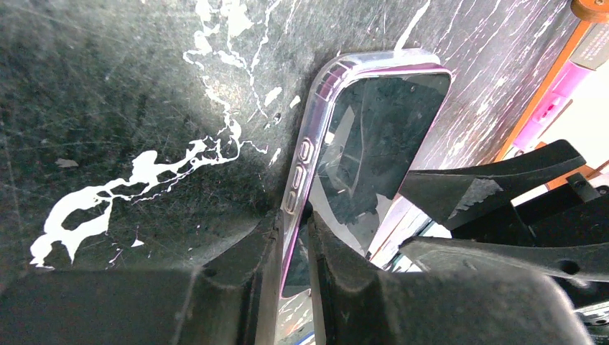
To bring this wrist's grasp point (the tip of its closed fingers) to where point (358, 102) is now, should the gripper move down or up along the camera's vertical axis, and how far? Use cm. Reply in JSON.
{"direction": "up", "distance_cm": 4.5}

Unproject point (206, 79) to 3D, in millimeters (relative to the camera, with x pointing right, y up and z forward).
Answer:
(-24, 25, 80)

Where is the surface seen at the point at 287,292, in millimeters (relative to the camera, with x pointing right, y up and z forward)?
(-7, -70, 185)

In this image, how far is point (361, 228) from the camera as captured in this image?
7.13 inches

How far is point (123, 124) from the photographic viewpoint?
0.073 metres

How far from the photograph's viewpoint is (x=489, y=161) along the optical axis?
0.645m

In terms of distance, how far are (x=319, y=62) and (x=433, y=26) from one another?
2.90 inches

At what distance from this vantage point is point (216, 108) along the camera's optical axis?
3.49 inches

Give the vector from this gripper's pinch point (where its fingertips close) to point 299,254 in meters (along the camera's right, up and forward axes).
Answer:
(0.002, -0.025, 0.017)

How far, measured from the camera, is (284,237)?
0.151 metres

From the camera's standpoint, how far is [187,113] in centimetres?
8.3

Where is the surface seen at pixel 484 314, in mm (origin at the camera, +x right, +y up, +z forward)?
(19, -14, 31)

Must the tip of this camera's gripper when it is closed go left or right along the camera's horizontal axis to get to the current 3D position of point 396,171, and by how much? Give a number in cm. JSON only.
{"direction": "right", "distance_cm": 5.3}

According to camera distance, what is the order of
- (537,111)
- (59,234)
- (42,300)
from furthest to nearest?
(537,111) > (59,234) > (42,300)

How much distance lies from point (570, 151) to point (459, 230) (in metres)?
0.088

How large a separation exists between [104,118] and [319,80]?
2.64 inches

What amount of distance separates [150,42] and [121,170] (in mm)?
34

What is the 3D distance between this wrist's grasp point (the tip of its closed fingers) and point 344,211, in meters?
0.027

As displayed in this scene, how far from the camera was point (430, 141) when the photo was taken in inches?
10.05

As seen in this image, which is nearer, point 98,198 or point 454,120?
point 98,198

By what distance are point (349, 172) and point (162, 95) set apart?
8.6 centimetres

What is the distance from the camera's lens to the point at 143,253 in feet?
0.346

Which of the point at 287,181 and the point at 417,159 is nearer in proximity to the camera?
the point at 287,181

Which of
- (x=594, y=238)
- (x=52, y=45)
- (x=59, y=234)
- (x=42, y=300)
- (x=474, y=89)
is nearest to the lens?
(x=42, y=300)

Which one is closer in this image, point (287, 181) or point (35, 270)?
point (35, 270)

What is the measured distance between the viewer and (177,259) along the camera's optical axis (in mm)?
121

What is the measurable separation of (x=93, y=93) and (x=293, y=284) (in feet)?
0.491
